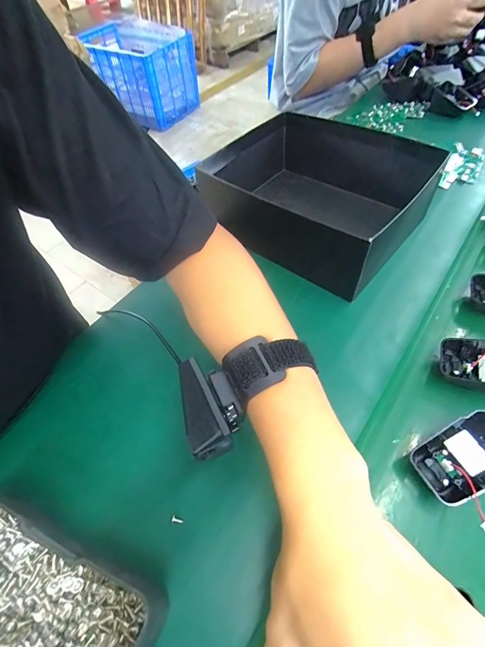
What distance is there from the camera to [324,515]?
0.541 ft

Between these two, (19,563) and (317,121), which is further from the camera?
(317,121)

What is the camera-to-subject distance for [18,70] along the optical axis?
16.5cm

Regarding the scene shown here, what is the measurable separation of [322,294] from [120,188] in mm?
234

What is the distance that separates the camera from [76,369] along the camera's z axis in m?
0.328

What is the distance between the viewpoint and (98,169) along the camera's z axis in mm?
202

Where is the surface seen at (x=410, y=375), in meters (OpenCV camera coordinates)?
(0.163, 0.050, 0.303)

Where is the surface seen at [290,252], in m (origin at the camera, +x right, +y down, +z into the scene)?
(0.054, -0.080, 0.351)

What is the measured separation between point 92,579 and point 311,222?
322 mm

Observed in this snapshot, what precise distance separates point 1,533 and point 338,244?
1.132ft

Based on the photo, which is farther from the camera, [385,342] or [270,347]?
[385,342]

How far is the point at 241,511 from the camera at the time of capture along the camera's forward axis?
24.1 cm

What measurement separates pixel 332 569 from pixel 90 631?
0.149 meters

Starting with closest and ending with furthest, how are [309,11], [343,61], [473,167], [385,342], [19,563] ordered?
[19,563] < [385,342] < [473,167] < [309,11] < [343,61]

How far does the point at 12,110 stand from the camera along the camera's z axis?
17.0cm

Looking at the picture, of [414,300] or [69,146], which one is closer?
[69,146]

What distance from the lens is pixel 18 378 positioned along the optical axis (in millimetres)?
275

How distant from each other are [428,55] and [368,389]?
77.3 cm

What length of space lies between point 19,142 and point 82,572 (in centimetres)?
26.3

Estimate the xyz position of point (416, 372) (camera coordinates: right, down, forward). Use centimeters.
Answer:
(17.0, 4.8, 30.5)

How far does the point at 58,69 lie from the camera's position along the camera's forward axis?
0.181 metres

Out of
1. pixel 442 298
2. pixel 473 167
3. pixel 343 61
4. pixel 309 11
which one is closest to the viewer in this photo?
pixel 442 298

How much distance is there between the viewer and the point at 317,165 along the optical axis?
0.471 metres
